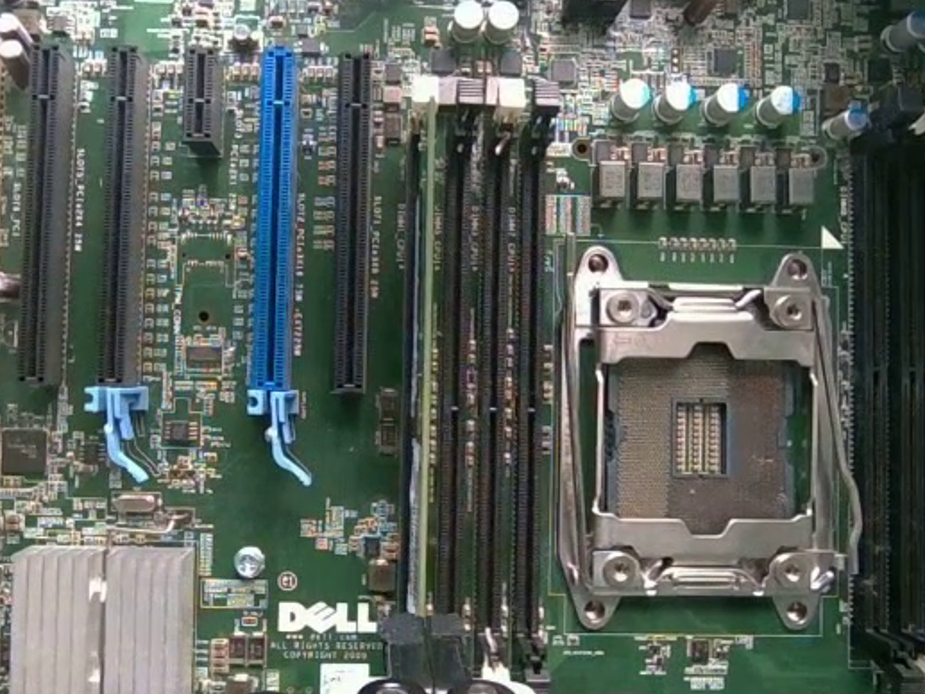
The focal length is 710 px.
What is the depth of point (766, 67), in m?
0.199
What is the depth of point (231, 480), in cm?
19.2
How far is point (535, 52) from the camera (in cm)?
19.8
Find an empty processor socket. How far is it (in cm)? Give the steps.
Position in the image: (707, 440)
Endpoints: (697, 285), (697, 596)
Apparent span = 596 - 285 = 311 px
True span ~ 8.4 cm
Depth = focal length * true span / apparent span = 710 * 8.4 / 311 = 19.2 cm
